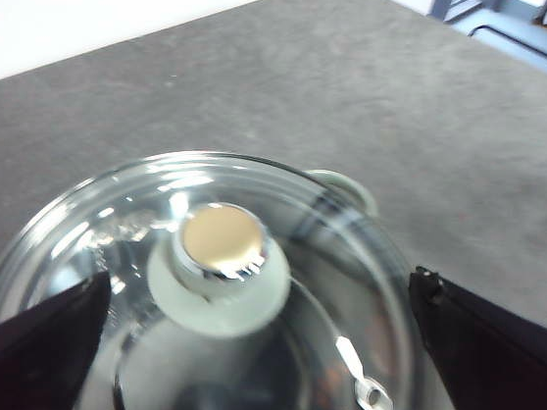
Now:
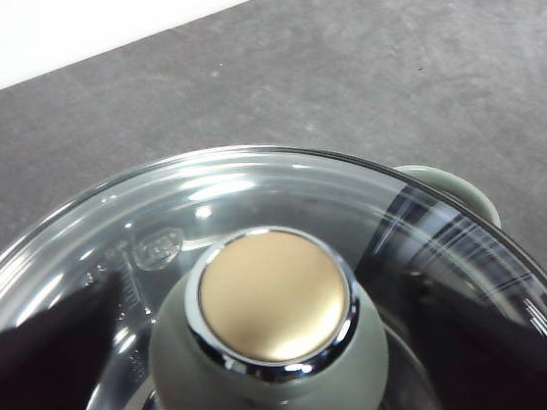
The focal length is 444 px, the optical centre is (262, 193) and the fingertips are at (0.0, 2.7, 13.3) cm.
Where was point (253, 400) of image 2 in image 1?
[209, 297]
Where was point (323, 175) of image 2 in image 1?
[257, 174]
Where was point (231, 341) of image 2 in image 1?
[199, 260]
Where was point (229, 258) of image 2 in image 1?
[199, 218]
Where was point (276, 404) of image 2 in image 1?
[221, 300]
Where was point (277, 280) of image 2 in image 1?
[225, 231]
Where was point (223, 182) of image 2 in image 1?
[185, 177]
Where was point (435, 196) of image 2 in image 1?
[331, 191]
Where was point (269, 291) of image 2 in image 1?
[220, 236]
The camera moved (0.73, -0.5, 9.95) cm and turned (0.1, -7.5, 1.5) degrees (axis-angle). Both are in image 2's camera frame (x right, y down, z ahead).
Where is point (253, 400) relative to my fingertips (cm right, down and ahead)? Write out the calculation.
Match in image 1: (209, 297)
Lens distortion: small
With the camera's turn undone = (209, 297) rotated by (-0.1, 7.5, -1.5) degrees = (270, 298)
Disparity in y = 298 − 400 = -102 px
Pixels from centre = 298 − 193 = 105 px
Depth = (focal length × move down − pixels from centre × move ahead) / disparity = (444 × (-0.5) − 105 × 9.95) / (-102) = (-222 − 1044.75) / (-102) = -1266.75 / (-102) = 12.4 cm
Right of the camera = (x − centre x) × depth / focal length = (253 − 262) × 12.4 / 444 = -0.3 cm
Down from the camera = (y − centre y) × depth / focal length = (400 − 193) × 12.4 / 444 = 5.8 cm
Offset = (right, down, depth) − fingertips = (-0.3, 5.8, 12.4) − (0.0, 2.7, 13.3) = (-0.3, 3.1, -0.9) cm
If I closed now, would that point be between the fingertips? no
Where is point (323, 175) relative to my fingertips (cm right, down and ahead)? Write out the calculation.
Match in image 1: (257, 174)
Lens distortion: small
With the camera's turn undone = (257, 174) rotated by (-0.1, 7.5, -1.5) degrees = (315, 174)
Disparity in x = 315 − 323 = -8 px, too small to triangulate
Depth ≈ 23.9 cm
Right of the camera = (x − centre x) × depth / focal length = (323 − 262) × 23.9 / 444 = 3.3 cm
Down from the camera = (y − centre y) × depth / focal length = (175 − 193) × 23.9 / 444 = -1.0 cm
Offset = (right, down, depth) − fingertips = (3.3, -1.0, 23.9) − (0.0, 2.7, 13.3) = (3.3, -3.7, 10.6) cm
If I closed now, would that point be between the fingertips? no
